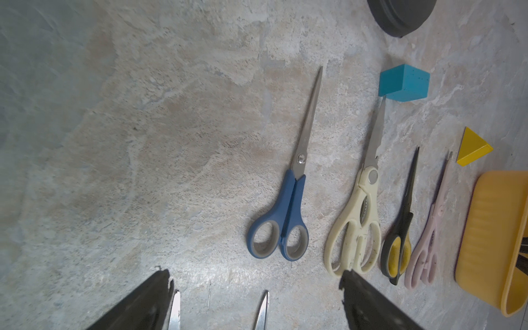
[INFO] the small yellow block seen at 475,147 lateral position vs fingertips: 350 mm right
[INFO] jaw tips to the small yellow block seen at 475,147 forward along the tool axis: 218 mm
[INFO] the teal block seen at 404,81 left/right of gripper: right
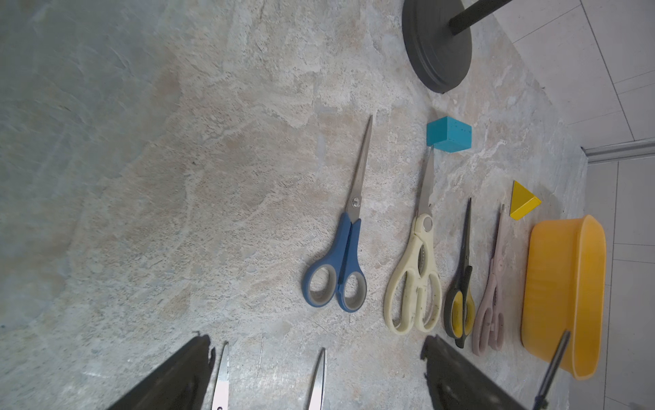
[INFO] the teal block seen at 449,133 lateral position vs fingertips: 140 mm right
[INFO] jaw tips to the broad bright blade seen at 221,382 forward along the tool axis: 29 mm
[INFO] the small yellow block seen at 524,200 left/right of gripper: right
